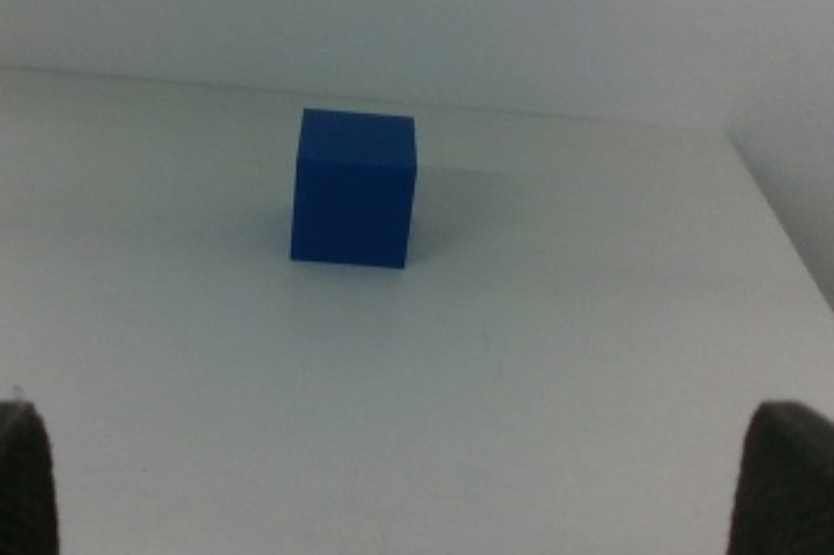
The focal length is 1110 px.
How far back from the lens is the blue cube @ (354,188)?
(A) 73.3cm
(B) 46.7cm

(B) 46.7cm

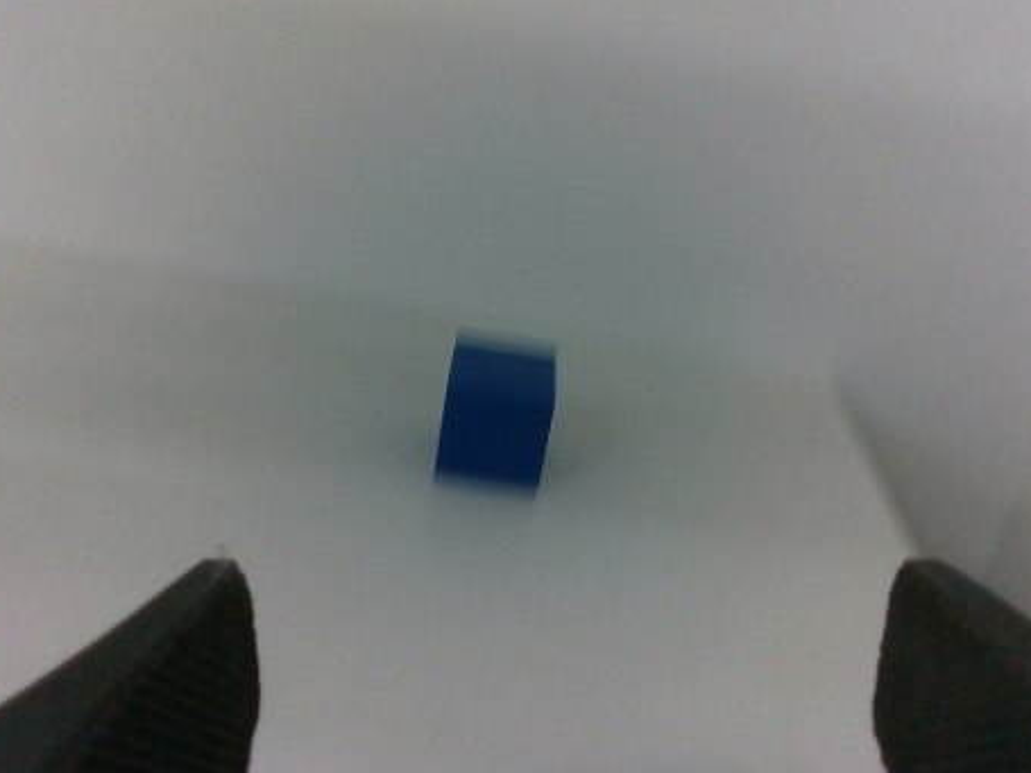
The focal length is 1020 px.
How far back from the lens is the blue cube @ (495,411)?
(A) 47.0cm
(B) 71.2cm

(A) 47.0cm

